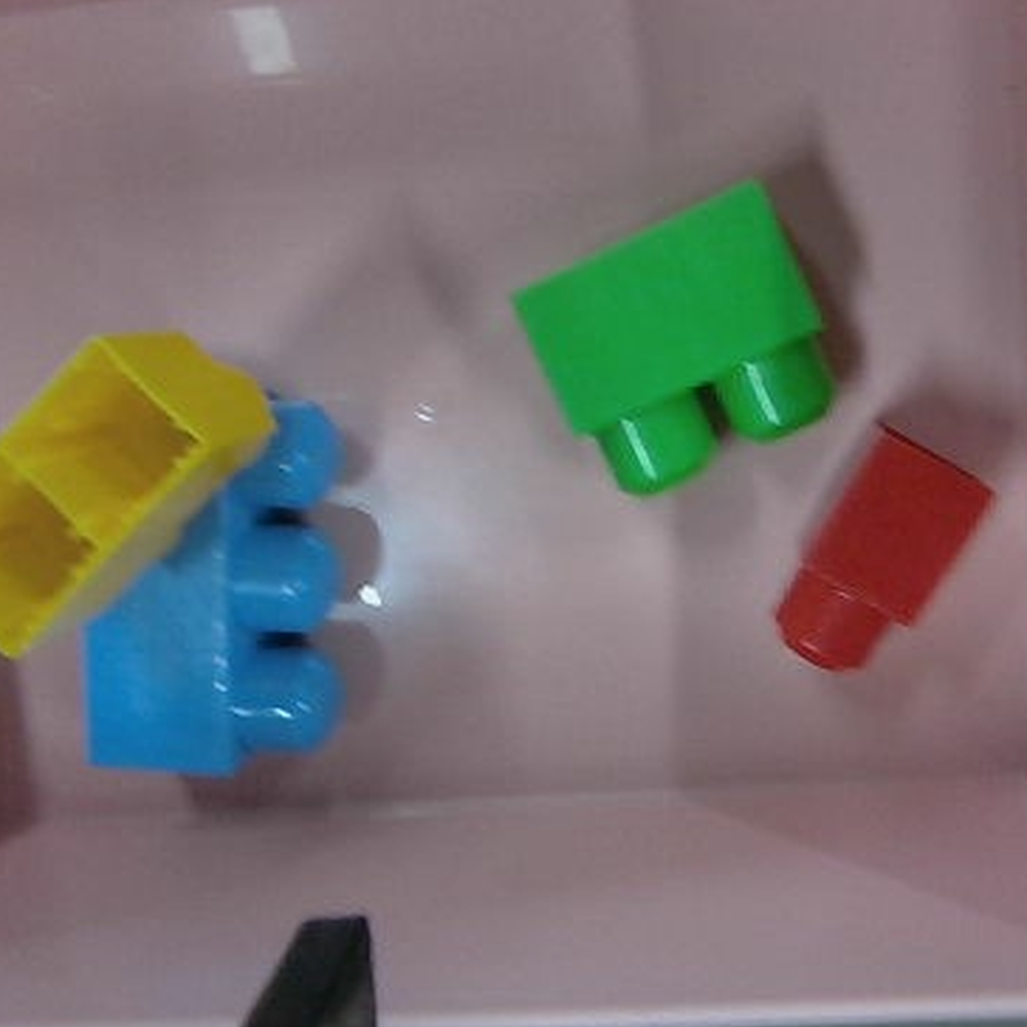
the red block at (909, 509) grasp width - 3.0 cm
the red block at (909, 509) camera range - 30.7 cm
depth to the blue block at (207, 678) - 31.9 cm
